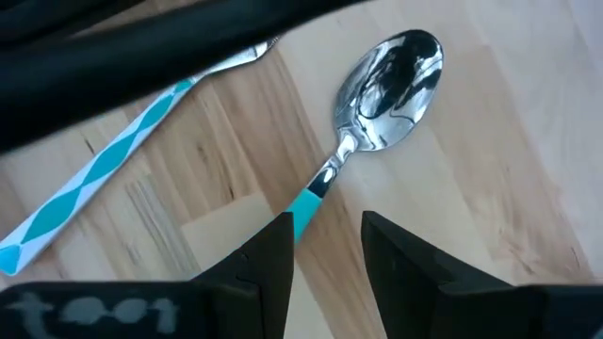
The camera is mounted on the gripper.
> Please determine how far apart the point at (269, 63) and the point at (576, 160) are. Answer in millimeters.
160 millimeters
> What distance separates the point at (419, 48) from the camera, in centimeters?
12.9 centimeters
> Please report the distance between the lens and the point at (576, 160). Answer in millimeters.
152 millimeters
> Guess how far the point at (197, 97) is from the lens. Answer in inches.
5.8 inches
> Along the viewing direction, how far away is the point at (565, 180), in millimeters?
152 millimeters
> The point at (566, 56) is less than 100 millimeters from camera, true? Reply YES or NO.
NO
